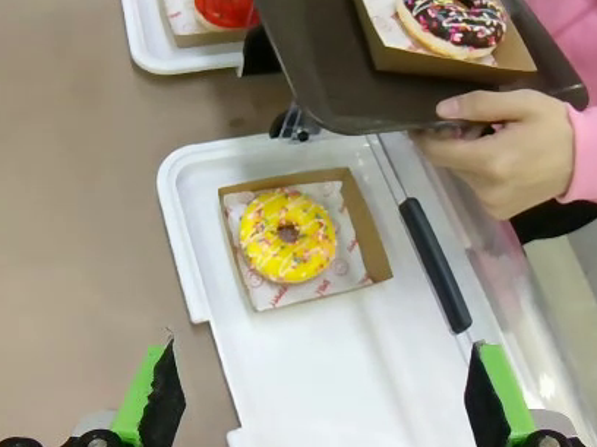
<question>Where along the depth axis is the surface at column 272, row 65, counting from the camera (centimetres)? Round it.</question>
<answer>62 centimetres</answer>
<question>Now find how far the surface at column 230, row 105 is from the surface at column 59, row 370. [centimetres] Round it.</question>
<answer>34 centimetres</answer>
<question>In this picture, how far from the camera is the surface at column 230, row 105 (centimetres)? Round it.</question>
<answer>60 centimetres</answer>
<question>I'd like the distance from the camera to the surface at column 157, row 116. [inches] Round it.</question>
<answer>22 inches</answer>
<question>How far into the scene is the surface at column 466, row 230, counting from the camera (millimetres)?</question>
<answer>562 millimetres</answer>
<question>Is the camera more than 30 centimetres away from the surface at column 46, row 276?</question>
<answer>yes</answer>
